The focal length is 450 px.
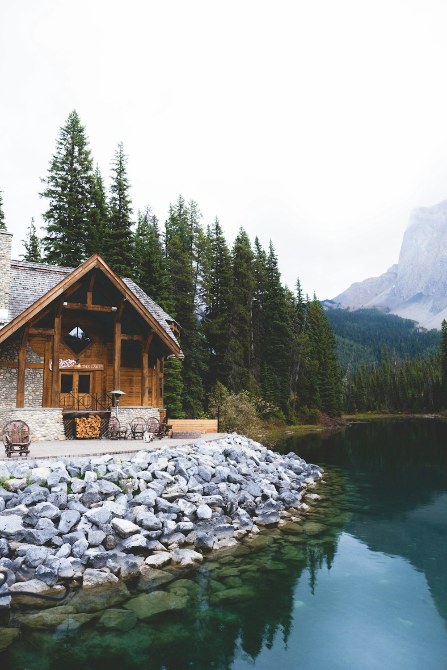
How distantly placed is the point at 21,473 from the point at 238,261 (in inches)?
1440

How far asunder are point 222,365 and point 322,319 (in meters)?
28.3

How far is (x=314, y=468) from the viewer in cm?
1984

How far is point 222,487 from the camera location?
40.2 ft

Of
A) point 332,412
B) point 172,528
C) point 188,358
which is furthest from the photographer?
point 332,412

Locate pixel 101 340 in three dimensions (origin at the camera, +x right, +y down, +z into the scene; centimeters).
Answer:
(-576, 24, 2119)

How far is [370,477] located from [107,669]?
52.9 ft

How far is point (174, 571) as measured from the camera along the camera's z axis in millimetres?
8656

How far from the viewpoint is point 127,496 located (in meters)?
10.8

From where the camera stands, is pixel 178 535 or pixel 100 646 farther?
pixel 178 535

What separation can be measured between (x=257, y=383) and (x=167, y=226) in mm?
17828

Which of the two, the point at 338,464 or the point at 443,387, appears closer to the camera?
the point at 338,464

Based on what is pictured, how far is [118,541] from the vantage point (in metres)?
9.23

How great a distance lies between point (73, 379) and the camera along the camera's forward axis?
804 inches

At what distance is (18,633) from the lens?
641cm

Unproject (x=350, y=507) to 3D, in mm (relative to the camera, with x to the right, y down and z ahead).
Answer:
(3968, 5390, 14023)

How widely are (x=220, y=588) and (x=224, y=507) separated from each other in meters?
3.76

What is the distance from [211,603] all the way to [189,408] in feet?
85.6

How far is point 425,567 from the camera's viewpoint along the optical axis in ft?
31.0

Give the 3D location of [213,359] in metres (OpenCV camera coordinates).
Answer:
(-0.90, 2.19, 40.41)

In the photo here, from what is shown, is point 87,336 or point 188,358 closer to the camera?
point 87,336

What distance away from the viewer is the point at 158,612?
23.3ft

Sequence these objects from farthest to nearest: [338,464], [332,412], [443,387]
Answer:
[443,387] → [332,412] → [338,464]
